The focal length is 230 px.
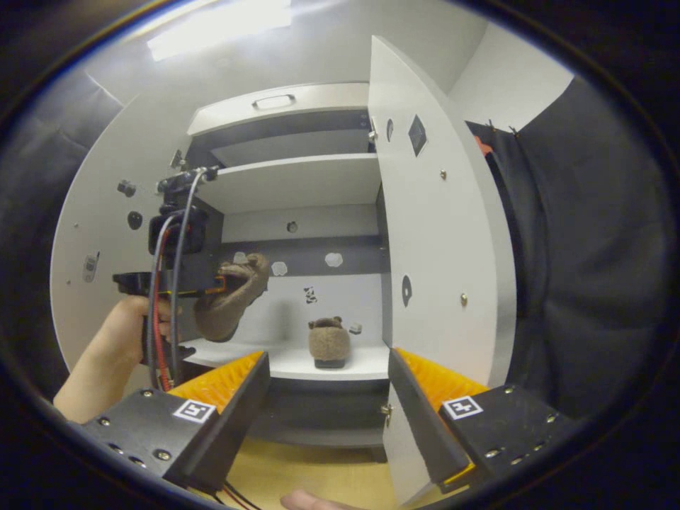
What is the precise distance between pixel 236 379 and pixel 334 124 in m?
0.616

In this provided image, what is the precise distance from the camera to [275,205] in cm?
65.5

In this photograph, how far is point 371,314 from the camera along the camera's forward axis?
0.615m

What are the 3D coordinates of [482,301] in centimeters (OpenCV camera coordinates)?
(7.9, 2.8, 10.5)

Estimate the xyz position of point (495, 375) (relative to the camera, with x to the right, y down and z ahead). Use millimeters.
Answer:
(84, 71, 82)

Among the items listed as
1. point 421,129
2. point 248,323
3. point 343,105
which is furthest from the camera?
point 248,323

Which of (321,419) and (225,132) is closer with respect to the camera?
(321,419)

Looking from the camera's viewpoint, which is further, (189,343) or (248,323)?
(248,323)

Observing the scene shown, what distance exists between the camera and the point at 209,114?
0.451m

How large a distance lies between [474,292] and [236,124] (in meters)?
0.631

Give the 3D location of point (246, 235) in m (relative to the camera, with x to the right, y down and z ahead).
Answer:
(-0.298, -0.072, 0.675)

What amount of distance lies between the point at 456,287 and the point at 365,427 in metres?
0.450

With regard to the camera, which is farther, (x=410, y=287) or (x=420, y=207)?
(x=410, y=287)

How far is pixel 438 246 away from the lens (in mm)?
167

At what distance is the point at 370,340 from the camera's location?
594 mm

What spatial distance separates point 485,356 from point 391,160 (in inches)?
11.92

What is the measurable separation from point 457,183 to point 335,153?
599mm

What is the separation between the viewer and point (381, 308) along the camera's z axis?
618 millimetres

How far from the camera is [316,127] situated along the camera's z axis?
507 mm

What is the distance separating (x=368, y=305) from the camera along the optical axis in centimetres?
62.0

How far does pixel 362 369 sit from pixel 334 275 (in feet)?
1.091

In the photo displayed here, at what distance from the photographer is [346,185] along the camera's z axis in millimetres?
548

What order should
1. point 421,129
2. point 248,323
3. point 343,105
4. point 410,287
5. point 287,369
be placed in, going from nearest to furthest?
point 421,129
point 410,287
point 287,369
point 343,105
point 248,323
